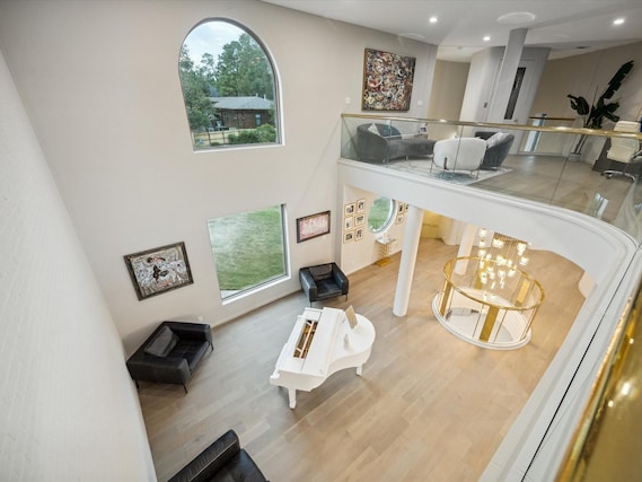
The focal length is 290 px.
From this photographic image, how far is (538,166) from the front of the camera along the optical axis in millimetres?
4134

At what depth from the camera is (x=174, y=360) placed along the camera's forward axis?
464 centimetres

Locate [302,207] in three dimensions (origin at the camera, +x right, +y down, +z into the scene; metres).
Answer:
(-0.37, -0.75, 6.47)

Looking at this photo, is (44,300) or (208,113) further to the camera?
(208,113)

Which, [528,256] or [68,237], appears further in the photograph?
[528,256]

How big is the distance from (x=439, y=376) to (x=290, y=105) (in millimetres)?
5664

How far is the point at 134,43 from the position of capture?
386 cm

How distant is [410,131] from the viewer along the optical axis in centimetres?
549

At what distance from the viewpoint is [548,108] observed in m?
8.68

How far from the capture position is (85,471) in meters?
1.62

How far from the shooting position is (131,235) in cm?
460

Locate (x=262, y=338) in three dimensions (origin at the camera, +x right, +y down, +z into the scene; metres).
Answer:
(-1.16, 1.97, 5.93)

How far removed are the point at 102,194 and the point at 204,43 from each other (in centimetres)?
270

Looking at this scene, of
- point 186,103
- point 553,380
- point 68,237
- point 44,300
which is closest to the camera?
point 553,380

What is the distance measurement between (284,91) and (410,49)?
358 cm

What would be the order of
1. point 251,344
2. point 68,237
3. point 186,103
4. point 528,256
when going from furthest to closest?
point 528,256
point 251,344
point 186,103
point 68,237

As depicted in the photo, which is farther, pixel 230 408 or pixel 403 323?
pixel 403 323

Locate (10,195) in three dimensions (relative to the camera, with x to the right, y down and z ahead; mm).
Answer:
(-1940, -284, 1933)

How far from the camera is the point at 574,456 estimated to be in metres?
0.30

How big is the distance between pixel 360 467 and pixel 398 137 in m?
5.51

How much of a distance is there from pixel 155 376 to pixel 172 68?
4.61 meters

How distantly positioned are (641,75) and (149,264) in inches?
426

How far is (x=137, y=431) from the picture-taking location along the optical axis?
3.50 meters
